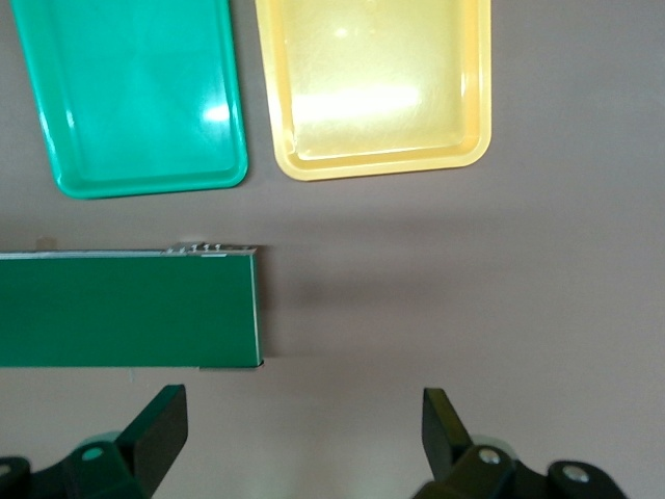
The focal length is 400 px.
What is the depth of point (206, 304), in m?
0.500
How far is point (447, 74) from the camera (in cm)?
49.4
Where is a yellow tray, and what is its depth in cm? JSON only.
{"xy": [374, 83], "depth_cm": 49.9}
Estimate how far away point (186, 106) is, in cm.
51.0
